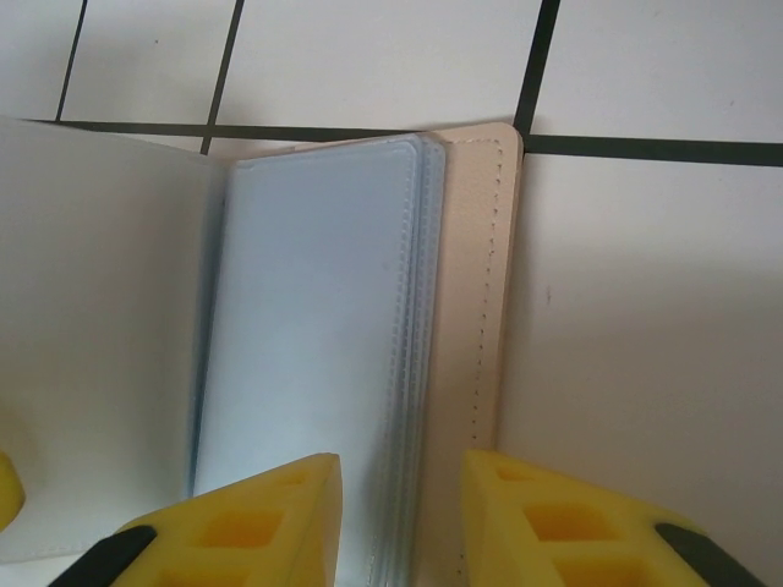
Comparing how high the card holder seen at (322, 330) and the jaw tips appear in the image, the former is higher.
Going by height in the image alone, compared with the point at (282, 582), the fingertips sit higher.
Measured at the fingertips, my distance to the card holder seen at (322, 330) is 3 centimeters.
